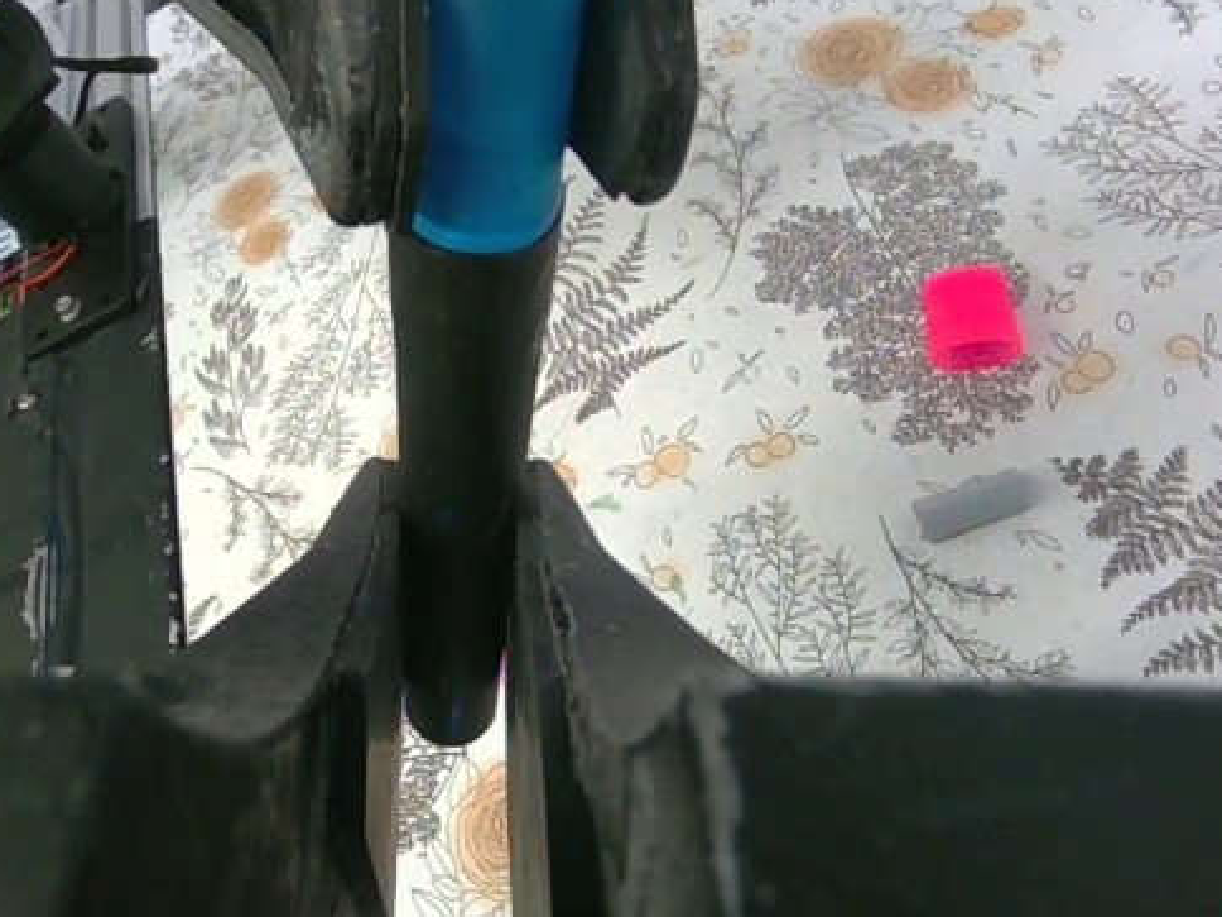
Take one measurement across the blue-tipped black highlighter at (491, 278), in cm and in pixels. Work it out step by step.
Physical size ≈ 1.5 cm
Edges: (392, 271), (551, 283)
Size in the image = √((551 − 392)² + (283 − 271)²) = 159 px
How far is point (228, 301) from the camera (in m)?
0.53
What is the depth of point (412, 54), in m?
0.09
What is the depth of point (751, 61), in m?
0.47
